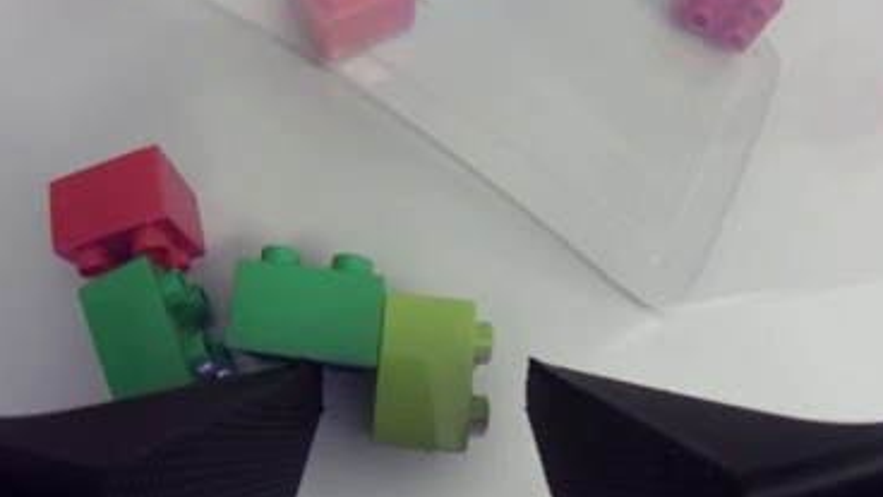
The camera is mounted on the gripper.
| length of the lime brick | 3.1 centimeters |
| the lime brick grip opening | 1.9 centimeters |
| the lime brick range from camera | 10.6 centimeters |
